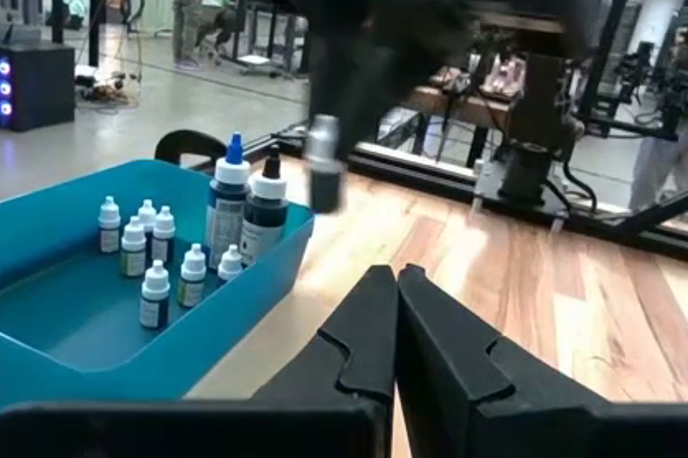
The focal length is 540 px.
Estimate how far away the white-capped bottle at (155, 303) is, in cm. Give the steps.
Real size ~ 4.7 cm
Edges: (155, 262), (155, 328)
Apparent size = 328 - 262 = 66 px
Distance = focal length * real size / apparent size = 540 * 4.7 / 66 = 38.5 cm
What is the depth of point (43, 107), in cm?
319.2
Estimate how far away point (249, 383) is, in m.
0.360
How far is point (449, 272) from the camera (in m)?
0.563
